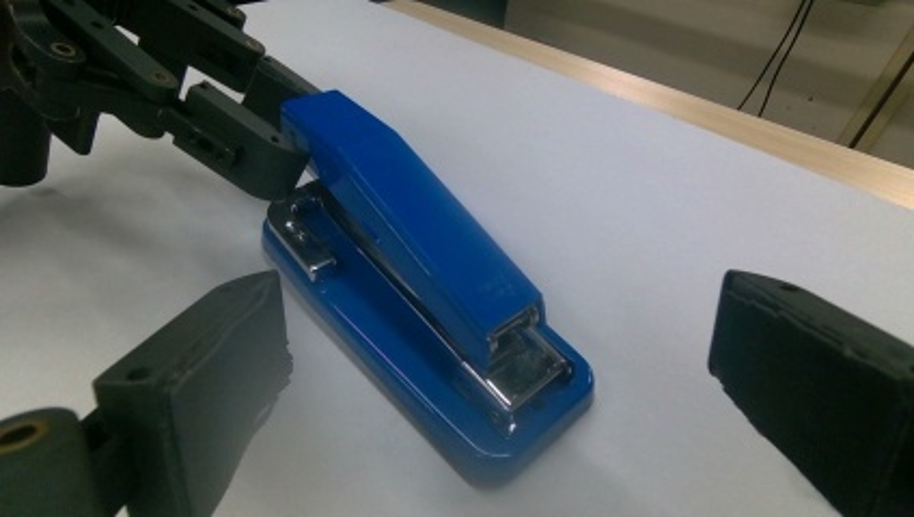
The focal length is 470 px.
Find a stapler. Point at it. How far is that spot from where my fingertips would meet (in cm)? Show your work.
Where the fingertips would meet: pixel (493, 285), depth: about 11.2 cm
Stapler: pixel (384, 253), depth: about 14.3 cm
Forward = object depth - fingertip depth = 14.3 - 11.2 = 3.1 cm
Right of the fingertips: about -3.1 cm
Down from the fingertips: about -0.8 cm
Distance = sqrt(forward^2 + right^2 + down^2) = sqrt(3.1^2 + (-3.1)^2 + (-0.8)^2) = 4.5 cm
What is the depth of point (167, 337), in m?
0.064
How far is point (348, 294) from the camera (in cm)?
15.4
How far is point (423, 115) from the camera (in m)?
0.285
